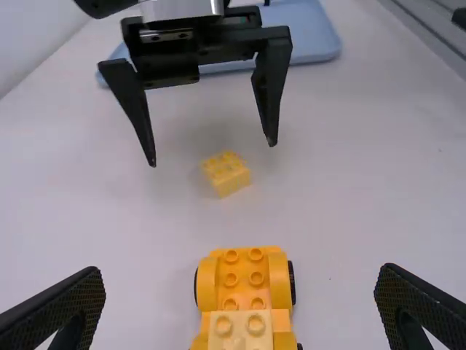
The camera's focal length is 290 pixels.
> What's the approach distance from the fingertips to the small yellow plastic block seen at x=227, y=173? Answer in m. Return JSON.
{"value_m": 0.154}
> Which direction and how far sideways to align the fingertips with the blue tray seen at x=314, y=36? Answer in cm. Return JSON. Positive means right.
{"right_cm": 11.8}
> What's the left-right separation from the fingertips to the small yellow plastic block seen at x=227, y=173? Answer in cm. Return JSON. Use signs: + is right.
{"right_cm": -1.1}
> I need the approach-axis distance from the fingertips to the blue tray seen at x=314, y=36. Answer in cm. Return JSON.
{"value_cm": 42.7}
